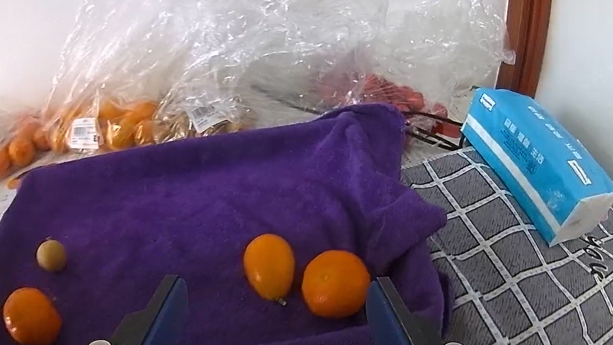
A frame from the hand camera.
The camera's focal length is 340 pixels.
> After turning this image a quarter turn clockwise, is the blue tissue pack below or above the round mandarin at (x=335, y=283)? Return JSON.
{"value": "below"}
> Looking from the camera, where would a wedge on the blue tissue pack stop it from drifting sideways into the round mandarin at (x=335, y=283), left or right? Return JSON.
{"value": "left"}
